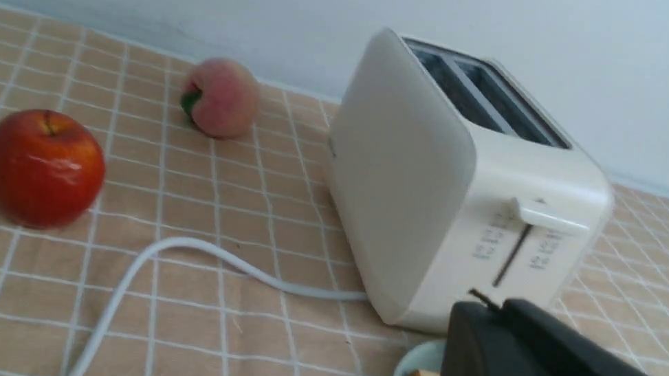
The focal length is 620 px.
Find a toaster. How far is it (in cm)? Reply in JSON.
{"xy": [470, 191], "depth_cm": 38.1}
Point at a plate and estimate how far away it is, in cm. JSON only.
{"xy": [424, 357], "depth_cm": 42.7}
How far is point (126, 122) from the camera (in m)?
0.560
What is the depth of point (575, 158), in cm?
40.7
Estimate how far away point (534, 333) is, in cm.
10.1
